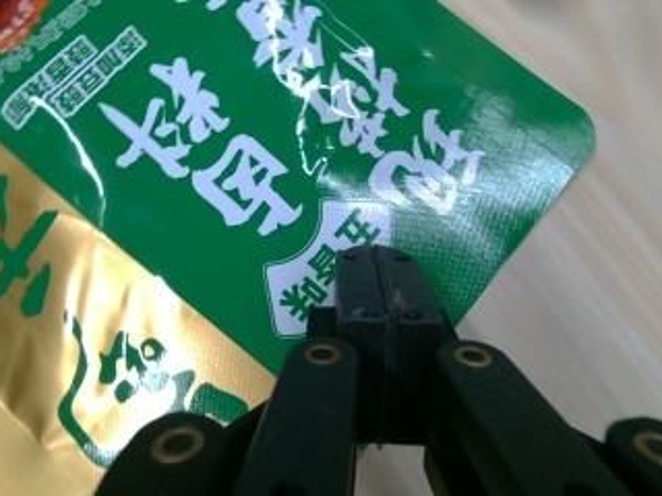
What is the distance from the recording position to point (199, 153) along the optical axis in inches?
4.61

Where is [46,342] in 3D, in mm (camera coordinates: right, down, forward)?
(-70, 23, 108)

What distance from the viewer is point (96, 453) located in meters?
0.104

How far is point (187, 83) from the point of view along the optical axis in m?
0.120

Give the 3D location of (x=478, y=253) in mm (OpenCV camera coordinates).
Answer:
(38, 1, 116)

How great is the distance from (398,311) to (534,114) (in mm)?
78

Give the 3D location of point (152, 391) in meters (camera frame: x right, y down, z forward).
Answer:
(-0.043, 0.035, 0.107)

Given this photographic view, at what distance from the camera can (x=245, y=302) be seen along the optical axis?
4.39 inches

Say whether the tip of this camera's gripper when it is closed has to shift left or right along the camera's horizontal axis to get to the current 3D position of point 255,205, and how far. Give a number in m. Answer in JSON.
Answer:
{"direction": "left", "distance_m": 0.027}

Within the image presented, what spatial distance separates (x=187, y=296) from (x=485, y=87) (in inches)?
3.81

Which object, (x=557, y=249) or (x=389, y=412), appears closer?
(x=389, y=412)

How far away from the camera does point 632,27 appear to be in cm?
12.8

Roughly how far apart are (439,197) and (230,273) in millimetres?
57

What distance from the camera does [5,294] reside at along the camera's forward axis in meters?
0.110

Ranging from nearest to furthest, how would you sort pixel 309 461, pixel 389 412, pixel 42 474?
pixel 309 461 < pixel 389 412 < pixel 42 474

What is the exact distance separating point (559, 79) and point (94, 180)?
12.8cm

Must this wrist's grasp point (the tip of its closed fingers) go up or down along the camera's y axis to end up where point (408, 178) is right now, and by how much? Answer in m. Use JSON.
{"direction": "up", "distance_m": 0.027}

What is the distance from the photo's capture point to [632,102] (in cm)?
12.4

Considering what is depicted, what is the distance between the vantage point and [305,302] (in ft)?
0.360

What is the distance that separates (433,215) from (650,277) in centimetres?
5.8

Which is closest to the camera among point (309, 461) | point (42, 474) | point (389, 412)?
point (309, 461)

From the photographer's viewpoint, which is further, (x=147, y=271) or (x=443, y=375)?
(x=147, y=271)

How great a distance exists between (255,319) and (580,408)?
0.083 meters

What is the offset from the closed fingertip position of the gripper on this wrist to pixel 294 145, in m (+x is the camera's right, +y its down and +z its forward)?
(-0.017, -0.036, 0.006)

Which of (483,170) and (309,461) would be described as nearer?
(309,461)

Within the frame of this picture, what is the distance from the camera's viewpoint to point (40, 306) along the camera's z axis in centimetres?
11.0

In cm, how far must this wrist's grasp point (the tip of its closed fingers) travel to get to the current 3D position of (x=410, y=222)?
2.0
